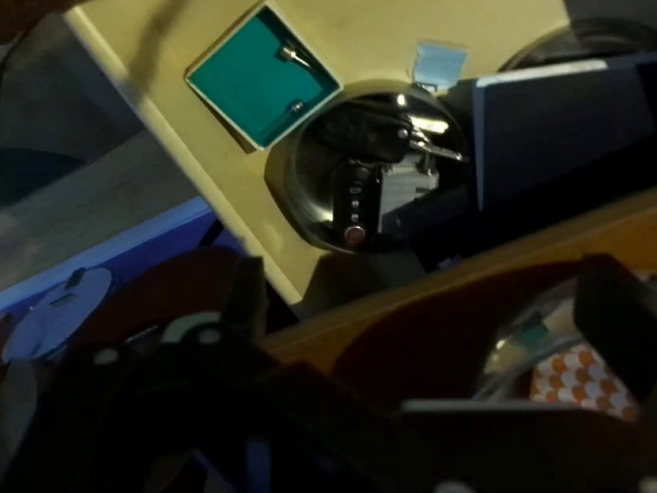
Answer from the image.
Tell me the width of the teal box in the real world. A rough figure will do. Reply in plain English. 7 cm
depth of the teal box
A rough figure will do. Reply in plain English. Maybe 38 cm.
